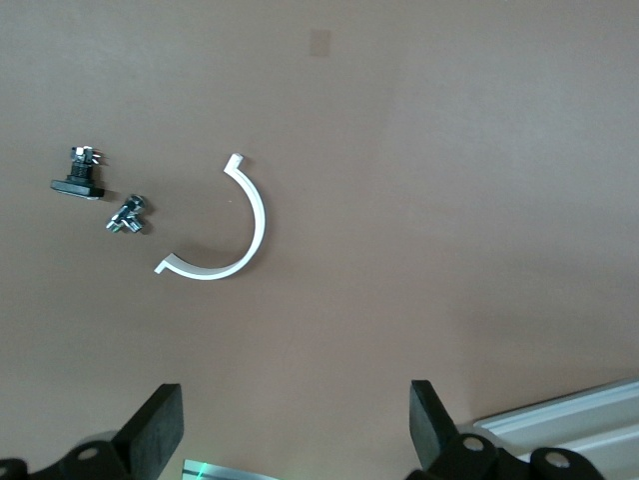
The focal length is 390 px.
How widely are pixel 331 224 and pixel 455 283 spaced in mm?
188

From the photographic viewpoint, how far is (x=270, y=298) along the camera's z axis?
547mm

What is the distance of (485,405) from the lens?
57.0 cm

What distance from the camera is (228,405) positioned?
0.595 meters

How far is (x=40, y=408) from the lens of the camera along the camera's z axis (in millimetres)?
613

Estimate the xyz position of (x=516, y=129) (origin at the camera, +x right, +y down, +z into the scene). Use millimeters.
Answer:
(240, -142, 474)

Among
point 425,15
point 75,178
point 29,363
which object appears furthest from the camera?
point 29,363

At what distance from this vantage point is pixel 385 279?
53.1 centimetres

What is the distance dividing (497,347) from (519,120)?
1.010ft

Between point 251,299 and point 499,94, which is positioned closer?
point 499,94

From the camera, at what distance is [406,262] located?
0.524m

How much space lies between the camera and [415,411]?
0.142 meters

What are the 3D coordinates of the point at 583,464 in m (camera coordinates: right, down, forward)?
(0.064, 0.054, 0.094)

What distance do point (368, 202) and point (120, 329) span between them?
0.408m

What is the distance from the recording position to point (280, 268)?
21.06 inches

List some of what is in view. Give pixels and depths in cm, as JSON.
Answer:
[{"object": "white curved strip", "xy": [260, 221], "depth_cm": 50.8}]

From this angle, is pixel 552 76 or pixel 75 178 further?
pixel 75 178

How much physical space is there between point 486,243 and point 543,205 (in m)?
0.085
